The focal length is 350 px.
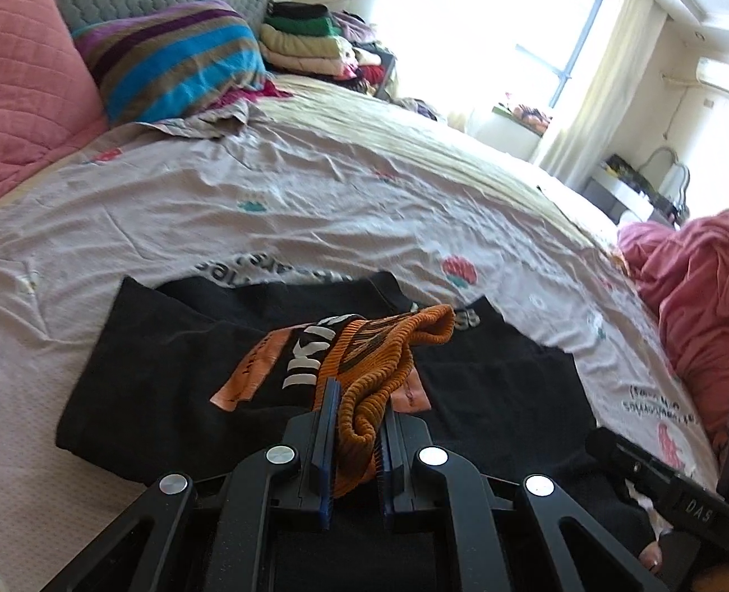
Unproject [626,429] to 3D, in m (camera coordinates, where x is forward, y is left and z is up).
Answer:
(0.336, -0.350, -0.173)

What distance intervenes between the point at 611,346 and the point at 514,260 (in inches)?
9.15

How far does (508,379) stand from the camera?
32.8 centimetres

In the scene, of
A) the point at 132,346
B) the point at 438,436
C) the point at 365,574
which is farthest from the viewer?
the point at 438,436

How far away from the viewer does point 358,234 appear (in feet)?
1.390

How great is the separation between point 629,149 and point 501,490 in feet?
12.042

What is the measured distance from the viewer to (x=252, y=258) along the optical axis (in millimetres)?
327

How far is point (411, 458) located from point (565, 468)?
0.942ft

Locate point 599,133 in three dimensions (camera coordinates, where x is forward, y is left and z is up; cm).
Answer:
(224.2, -204.5, 142.1)

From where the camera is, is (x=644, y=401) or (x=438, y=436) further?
(x=644, y=401)

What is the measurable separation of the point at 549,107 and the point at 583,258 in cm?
266.1

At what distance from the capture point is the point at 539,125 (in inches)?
95.20

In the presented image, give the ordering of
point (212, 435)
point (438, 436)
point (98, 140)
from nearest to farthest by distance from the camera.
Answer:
1. point (212, 435)
2. point (438, 436)
3. point (98, 140)

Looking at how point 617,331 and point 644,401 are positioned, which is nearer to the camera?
point 644,401

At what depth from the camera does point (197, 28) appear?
0.549m

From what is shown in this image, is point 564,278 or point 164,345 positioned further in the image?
point 564,278

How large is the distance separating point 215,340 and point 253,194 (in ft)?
0.849

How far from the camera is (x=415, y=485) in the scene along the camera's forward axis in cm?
6.7

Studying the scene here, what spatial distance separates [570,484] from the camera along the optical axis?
0.243m

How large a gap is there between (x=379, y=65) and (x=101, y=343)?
2500 mm

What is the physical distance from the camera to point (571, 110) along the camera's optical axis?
2.220m

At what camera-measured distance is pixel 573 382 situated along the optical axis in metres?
0.350

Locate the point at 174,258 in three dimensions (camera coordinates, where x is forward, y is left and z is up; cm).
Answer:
(30.5, 18.8, 3.9)
